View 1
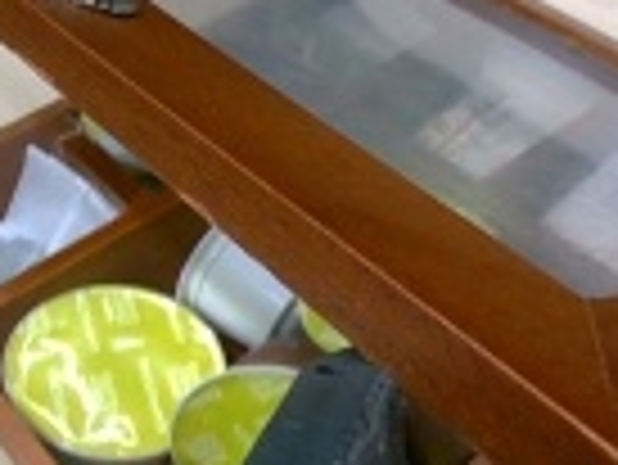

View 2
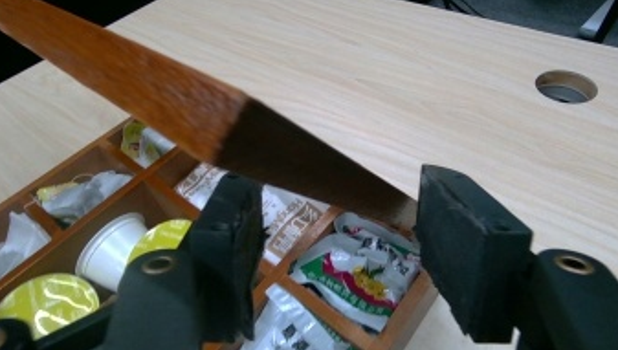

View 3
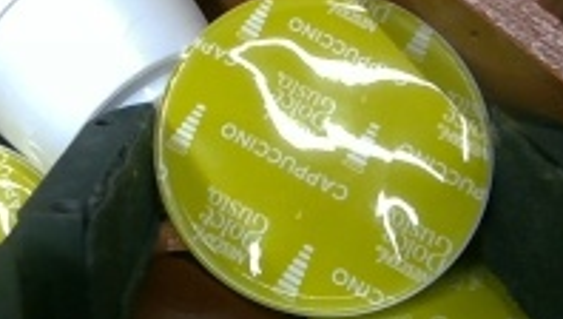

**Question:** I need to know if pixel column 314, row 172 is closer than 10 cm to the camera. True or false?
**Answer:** True.

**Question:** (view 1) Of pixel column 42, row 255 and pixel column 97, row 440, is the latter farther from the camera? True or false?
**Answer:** False.

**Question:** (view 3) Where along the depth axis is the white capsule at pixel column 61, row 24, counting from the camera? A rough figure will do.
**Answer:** The depth is 10 cm.

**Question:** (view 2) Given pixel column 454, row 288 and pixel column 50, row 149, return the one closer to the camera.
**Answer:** Pretty sure it's pixel column 454, row 288.

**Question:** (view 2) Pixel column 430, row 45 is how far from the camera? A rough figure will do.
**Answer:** Maybe 43 cm.

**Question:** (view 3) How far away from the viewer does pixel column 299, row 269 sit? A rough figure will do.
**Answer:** 8 cm from the camera.

